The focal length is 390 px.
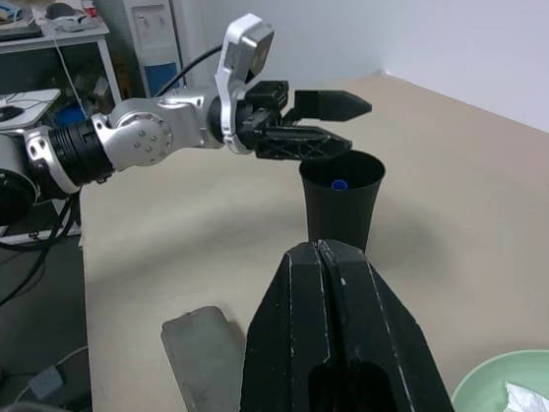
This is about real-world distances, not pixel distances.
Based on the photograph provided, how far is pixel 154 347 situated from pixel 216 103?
230 mm

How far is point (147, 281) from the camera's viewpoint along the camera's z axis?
415 millimetres

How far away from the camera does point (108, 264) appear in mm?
443

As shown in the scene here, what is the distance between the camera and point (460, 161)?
0.595 meters

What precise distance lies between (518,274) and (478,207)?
121mm

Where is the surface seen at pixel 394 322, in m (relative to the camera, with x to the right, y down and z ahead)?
(0.021, 0.020, 0.067)

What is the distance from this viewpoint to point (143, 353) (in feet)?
1.120

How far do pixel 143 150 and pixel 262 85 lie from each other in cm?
12.7

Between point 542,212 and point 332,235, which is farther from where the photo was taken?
point 542,212

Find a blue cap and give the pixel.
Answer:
(338, 186)

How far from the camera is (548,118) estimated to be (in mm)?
663

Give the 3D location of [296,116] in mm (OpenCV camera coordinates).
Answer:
(22, -88, 386)

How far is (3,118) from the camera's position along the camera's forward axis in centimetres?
134.7

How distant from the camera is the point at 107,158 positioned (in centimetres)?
35.4

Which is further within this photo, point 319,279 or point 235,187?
point 235,187

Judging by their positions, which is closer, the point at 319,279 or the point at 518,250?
the point at 319,279

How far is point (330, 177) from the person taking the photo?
0.400 meters

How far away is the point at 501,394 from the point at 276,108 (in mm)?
291
